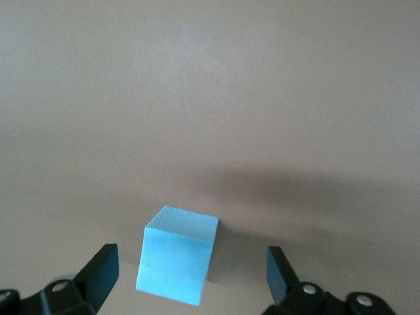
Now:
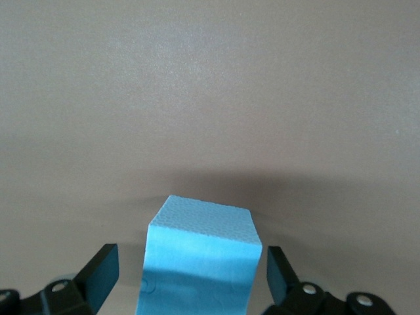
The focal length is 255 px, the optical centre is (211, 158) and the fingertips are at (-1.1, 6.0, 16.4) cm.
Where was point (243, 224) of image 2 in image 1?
[207, 228]
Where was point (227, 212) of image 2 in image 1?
[200, 220]
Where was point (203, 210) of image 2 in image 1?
[185, 217]
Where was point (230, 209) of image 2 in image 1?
[204, 217]
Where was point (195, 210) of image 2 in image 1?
[178, 218]
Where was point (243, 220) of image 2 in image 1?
[209, 225]
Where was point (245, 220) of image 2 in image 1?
[211, 226]
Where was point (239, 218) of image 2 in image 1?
[207, 224]
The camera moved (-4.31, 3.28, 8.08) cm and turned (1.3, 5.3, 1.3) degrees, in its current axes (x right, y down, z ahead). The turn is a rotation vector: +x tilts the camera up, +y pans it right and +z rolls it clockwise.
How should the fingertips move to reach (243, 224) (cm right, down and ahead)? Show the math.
Match in image 1: (207, 228)
Lens distortion: small
With the camera's turn undone = (207, 228) rotated by (-1.3, -5.3, -1.3) degrees = (185, 235)
Disparity in x = 185 − 243 = -58 px
Pixels from centre = 185 − 211 = -26 px
Depth = (focal length × move right − pixels from centre × move ahead) / disparity = (255 × (-4.31) − (-26) × 8.08) / (-58) = (-1099.05 − (-210.08)) / (-58) = -888.97 / (-58) = 15.3 cm
Right of the camera = (x − centre x) × depth / focal length = (243 − 211) × 15.3 / 255 = 1.9 cm
Down from the camera = (y − centre y) × depth / focal length = (224 − 158) × 15.3 / 255 = 4.0 cm
Offset = (right, down, depth) − fingertips = (1.9, 4.0, 15.3) − (-1.1, 6.0, 16.4) = (3.0, -2.0, -1.1) cm
Between the fingers? no
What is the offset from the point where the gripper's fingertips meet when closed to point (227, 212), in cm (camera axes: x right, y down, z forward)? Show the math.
Match in image 1: (200, 220)
Lens distortion: small
With the camera's turn undone = (200, 220) rotated by (-1.3, -5.3, -1.3) degrees = (178, 227)
Disparity in x = 178 − 227 = -49 px
Pixels from centre = 178 − 211 = -33 px
Depth = (focal length × move right − pixels from centre × move ahead) / disparity = (255 × (-4.31) − (-33) × 8.08) / (-49) = (-1099.05 − (-266.64)) / (-49) = -832.41 / (-49) = 17.0 cm
Right of the camera = (x − centre x) × depth / focal length = (227 − 211) × 17.0 / 255 = 1.1 cm
Down from the camera = (y − centre y) × depth / focal length = (212 − 158) × 17.0 / 255 = 3.6 cm
Offset = (right, down, depth) − fingertips = (1.1, 3.6, 17.0) − (-1.1, 6.0, 16.4) = (2.2, -2.4, 0.6) cm
Between the fingers? no
